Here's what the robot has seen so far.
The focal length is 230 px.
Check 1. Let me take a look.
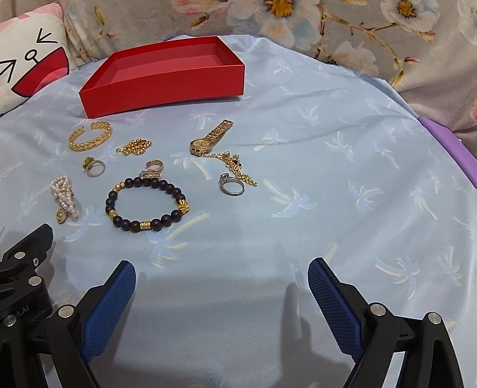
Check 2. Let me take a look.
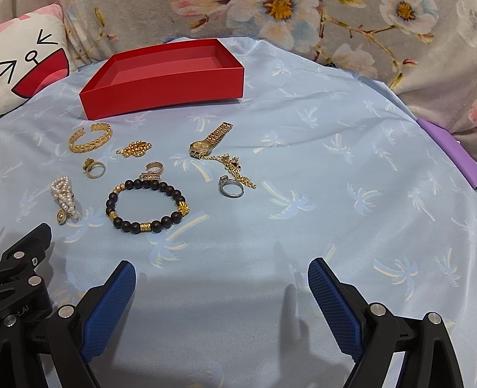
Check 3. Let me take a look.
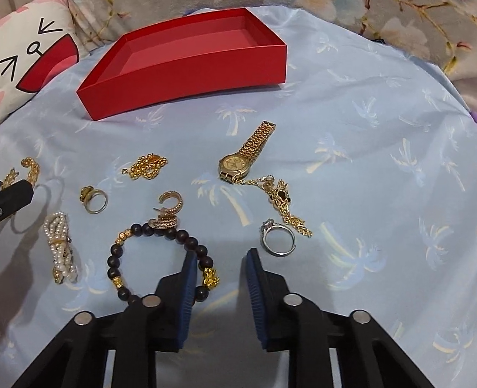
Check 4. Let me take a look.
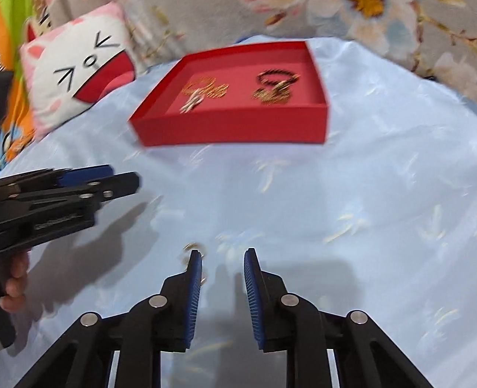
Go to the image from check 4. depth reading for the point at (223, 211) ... 20.2 cm
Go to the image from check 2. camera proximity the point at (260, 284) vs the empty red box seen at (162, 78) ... the point at (260, 284)
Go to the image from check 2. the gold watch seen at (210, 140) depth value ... 24.8 cm
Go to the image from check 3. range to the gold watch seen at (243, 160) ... 17.1 cm
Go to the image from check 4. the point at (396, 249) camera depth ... 14.9 cm
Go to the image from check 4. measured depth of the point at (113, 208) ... 22.2 cm
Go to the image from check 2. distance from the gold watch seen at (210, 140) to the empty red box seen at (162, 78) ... 12.2 cm
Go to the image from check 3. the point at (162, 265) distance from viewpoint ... 12.6 cm
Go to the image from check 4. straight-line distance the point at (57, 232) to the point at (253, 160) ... 19.6 cm
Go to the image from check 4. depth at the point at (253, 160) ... 24.4 cm
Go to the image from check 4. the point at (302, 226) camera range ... 18.1 cm
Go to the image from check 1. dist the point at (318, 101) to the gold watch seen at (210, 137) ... 20.8 cm
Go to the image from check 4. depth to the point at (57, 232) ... 9.7 cm
